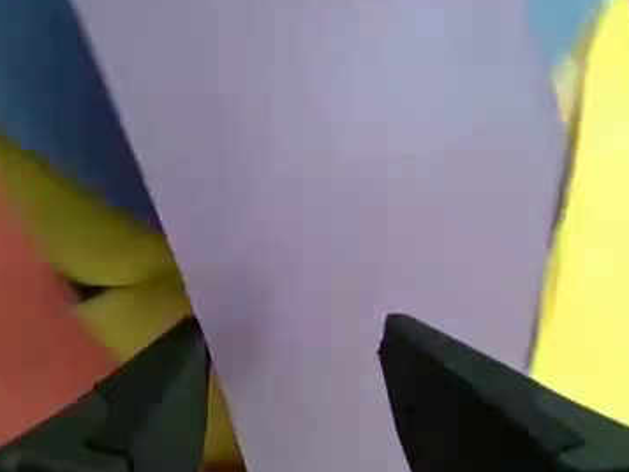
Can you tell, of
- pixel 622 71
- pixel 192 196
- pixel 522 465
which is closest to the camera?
pixel 522 465

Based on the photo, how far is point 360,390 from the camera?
0.560ft

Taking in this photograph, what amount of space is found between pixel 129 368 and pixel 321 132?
0.109 metres

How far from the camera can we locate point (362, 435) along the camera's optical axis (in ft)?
0.555

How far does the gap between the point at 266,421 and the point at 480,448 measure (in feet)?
0.273

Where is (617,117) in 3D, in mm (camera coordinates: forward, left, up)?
(317, -157, 62)

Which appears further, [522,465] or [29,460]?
[522,465]

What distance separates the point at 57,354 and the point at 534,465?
0.301 feet

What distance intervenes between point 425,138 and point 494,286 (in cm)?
6.4

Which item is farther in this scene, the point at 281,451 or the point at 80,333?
the point at 281,451

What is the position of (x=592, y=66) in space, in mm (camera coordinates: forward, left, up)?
(303, -138, 85)

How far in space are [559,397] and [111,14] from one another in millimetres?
119

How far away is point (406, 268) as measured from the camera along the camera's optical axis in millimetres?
190

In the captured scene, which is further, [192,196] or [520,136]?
[520,136]

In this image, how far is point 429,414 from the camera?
3.42 inches

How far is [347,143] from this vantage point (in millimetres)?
177

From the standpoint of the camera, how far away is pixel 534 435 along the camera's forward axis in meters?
0.064

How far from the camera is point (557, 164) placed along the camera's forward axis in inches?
10.55

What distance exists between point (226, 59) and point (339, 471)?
0.118 meters

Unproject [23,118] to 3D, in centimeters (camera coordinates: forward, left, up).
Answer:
(11.3, 6.1, 2.4)

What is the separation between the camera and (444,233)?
20.6 cm

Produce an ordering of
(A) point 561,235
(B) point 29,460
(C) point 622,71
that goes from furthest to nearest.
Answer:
(C) point 622,71 → (A) point 561,235 → (B) point 29,460

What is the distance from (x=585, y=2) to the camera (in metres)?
0.306
